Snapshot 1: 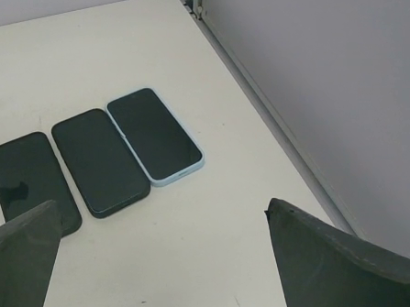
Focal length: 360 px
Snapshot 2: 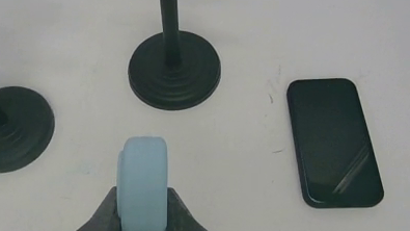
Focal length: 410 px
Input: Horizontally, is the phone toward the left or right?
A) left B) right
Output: B
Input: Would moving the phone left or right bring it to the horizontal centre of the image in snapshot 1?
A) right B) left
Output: A
